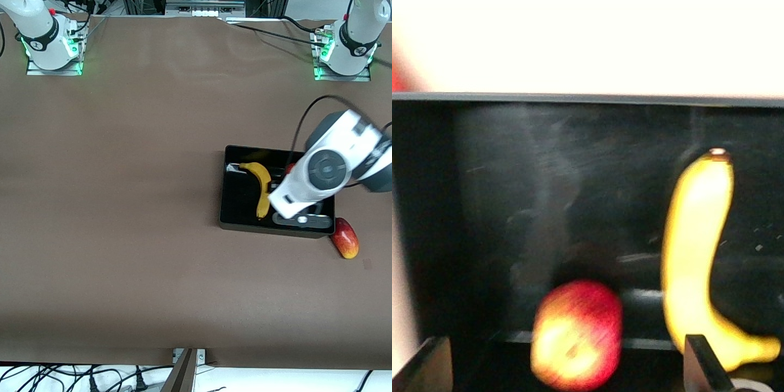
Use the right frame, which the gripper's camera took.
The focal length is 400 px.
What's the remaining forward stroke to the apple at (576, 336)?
5 in
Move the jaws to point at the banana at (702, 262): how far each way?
3 in right, 0 in up
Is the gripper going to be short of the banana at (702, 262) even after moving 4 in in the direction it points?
yes
